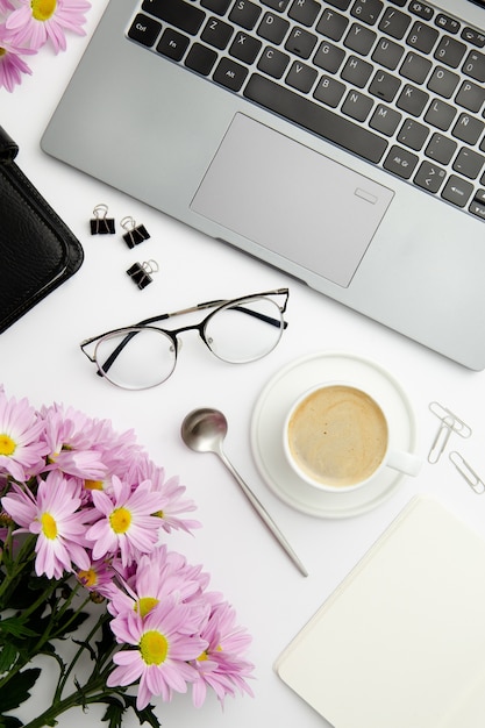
<question>the depth at the keyboard key at pixel <315, 119> (centimeters)? A rough figure will do. Answer in JSON.</question>
<answer>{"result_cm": 66}</answer>
<question>how far the white coffee cup at pixel <341, 439> from the white saucer at pixel <276, 420>
I need it in centimeters. A rough figure will do. Answer in JSON.</question>
<answer>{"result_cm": 4}</answer>
<question>What's the distance to the metal teaspoon from the camera position (centimeters)? A rough figure will do. Answer in JSON.</question>
<answer>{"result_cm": 68}</answer>
